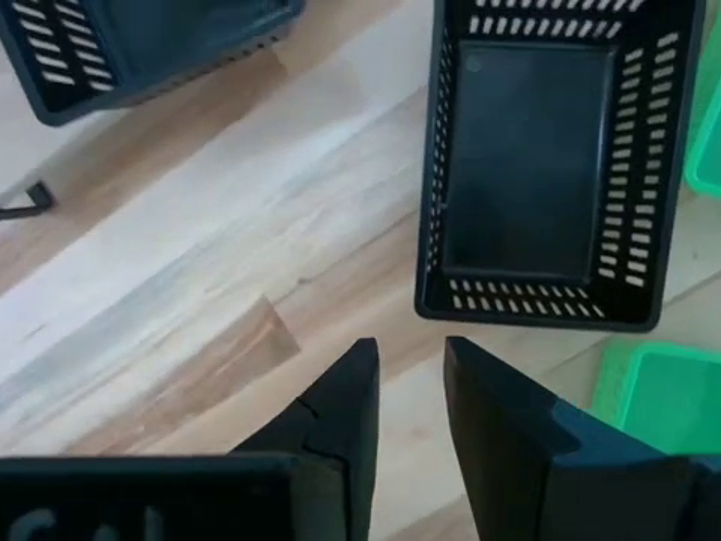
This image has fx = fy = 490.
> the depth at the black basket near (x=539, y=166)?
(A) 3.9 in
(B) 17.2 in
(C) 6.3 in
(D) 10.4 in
(D) 10.4 in
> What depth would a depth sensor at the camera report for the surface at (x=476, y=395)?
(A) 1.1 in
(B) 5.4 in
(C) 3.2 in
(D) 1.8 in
(C) 3.2 in
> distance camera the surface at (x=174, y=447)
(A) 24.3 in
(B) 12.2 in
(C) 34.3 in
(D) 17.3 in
(B) 12.2 in
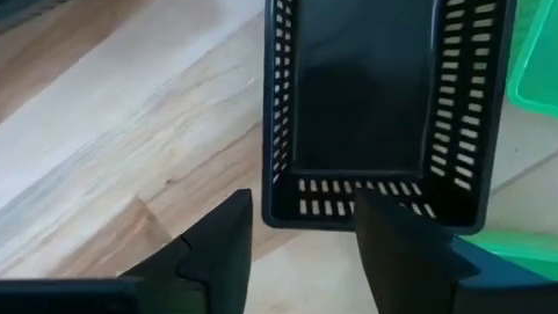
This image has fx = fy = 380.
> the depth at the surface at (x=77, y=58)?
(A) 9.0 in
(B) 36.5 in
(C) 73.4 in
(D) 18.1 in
(A) 9.0 in
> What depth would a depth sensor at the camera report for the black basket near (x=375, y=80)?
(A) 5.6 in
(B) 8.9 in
(B) 8.9 in
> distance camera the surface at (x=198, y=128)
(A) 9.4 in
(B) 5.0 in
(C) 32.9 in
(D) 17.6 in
(A) 9.4 in
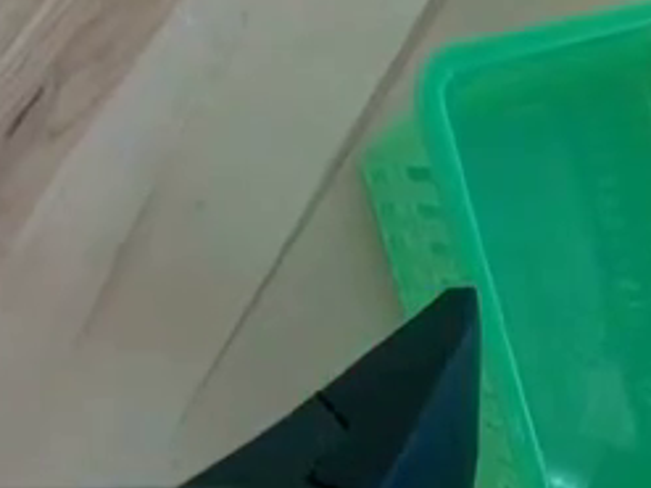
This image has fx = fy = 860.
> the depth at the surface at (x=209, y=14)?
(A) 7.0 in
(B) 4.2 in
(A) 7.0 in
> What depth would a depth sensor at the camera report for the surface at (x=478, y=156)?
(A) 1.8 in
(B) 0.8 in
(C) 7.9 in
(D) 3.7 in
(C) 7.9 in
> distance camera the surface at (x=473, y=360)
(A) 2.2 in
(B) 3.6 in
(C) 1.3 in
(B) 3.6 in
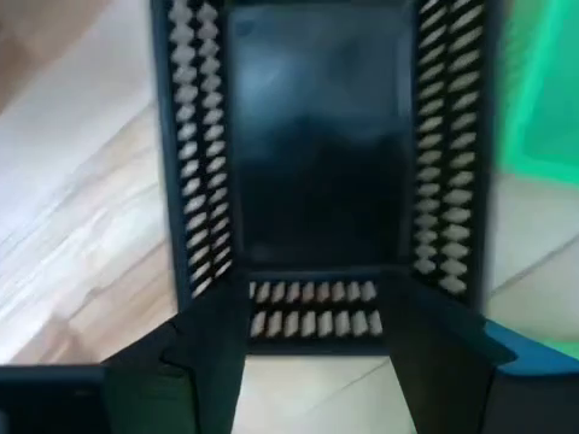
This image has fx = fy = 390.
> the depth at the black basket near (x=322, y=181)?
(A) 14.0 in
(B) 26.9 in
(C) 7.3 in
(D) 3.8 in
(C) 7.3 in
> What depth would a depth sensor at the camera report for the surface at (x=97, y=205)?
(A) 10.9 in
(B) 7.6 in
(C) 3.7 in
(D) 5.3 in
(B) 7.6 in
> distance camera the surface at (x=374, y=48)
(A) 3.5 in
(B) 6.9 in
(B) 6.9 in
